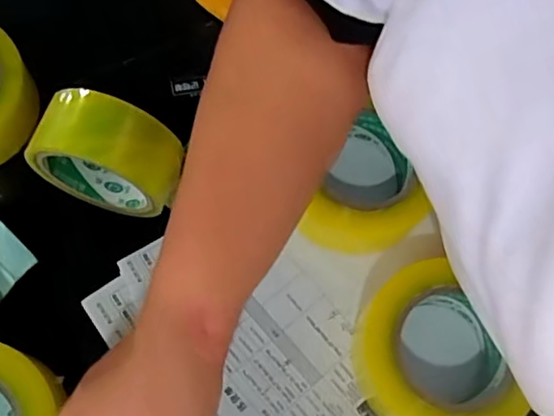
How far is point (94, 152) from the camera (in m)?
0.419
